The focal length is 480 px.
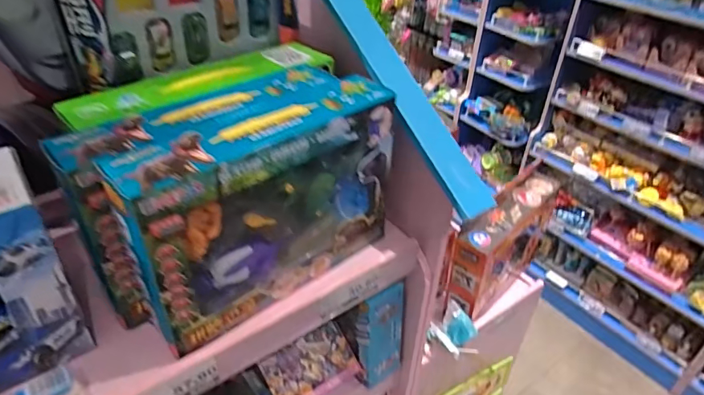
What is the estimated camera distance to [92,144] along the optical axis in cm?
43.2

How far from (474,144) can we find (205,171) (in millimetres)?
1939

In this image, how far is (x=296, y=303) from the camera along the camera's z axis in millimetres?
560

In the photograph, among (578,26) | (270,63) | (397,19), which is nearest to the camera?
(270,63)

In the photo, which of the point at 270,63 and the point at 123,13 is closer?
the point at 123,13

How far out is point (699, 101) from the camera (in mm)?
1487

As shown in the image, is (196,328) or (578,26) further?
(578,26)

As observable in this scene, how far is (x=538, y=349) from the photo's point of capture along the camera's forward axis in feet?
5.88

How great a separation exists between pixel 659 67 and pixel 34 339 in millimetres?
1784

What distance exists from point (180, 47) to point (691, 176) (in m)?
1.85

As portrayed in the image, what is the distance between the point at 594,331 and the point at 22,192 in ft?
6.94

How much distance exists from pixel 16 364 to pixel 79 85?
0.32 meters

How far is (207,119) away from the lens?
47.4 centimetres

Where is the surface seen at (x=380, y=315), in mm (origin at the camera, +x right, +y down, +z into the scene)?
(41, 169, 692)

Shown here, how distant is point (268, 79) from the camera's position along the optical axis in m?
0.56

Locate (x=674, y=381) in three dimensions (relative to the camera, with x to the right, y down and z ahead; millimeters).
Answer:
(1203, 688, 1793)

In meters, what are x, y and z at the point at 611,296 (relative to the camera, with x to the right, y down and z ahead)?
(1.060, 0.405, 1.960)

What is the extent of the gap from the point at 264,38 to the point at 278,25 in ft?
0.09

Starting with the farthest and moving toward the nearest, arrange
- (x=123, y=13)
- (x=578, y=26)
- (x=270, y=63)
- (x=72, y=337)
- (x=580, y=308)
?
(x=580, y=308) → (x=578, y=26) → (x=270, y=63) → (x=123, y=13) → (x=72, y=337)

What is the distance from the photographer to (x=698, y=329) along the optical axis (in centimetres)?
170.8

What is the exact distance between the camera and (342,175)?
0.53 meters

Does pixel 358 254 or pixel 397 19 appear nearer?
pixel 358 254

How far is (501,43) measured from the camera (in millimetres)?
2034
